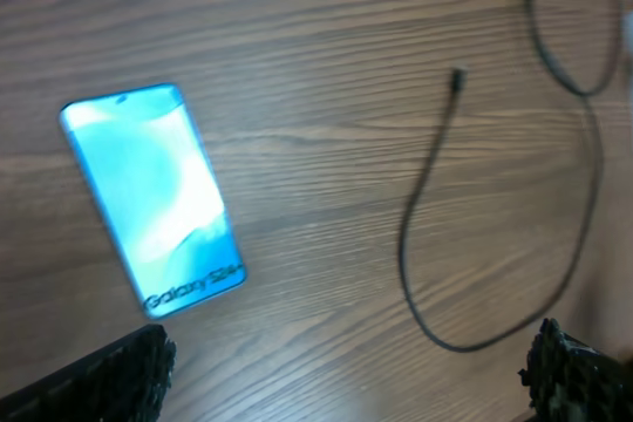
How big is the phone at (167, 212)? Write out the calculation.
Physical size ≈ 15.4 cm
Endpoints: (115, 94), (205, 298)
Size in pixels = √((205 - 115)² + (298 - 94)²) = 223 px
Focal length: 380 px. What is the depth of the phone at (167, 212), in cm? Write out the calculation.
Depth = focal length · physical size / size in pixels = 380 · 15.4 / 223 = 26.2 cm
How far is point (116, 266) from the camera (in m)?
0.265
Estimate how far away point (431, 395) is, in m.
0.391
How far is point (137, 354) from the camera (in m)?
0.082
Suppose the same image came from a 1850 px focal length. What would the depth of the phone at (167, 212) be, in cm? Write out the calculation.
Depth = focal length · physical size / size in pixels = 1850 · 15.4 / 223 = 127.8 cm
